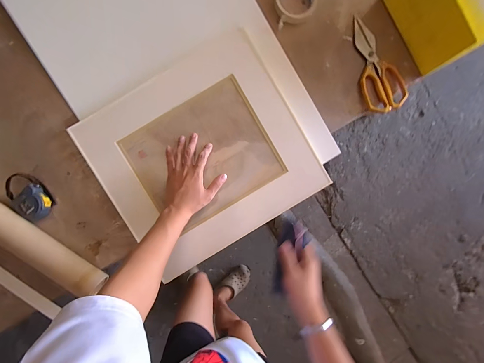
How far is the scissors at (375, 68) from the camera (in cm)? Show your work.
Edges: (354, 16), (388, 112)
True size parallel to the image plane ≈ 23.3 cm
Apparent size = √((388 - 354)² + (112 - 16)²) = 102 px
Focal length ≈ 250 px
Depth = focal length × true size / apparent size = 250 × 23.3 / 102 = 57.1 cm
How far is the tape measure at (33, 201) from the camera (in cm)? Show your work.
Edges: (8, 177), (47, 216)
True size parallel to the image plane ≈ 11.6 cm
Apparent size = √((47 - 8)² + (216 - 177)²) = 55 px
Depth = focal length × true size / apparent size = 250 × 11.6 / 55 = 52.7 cm
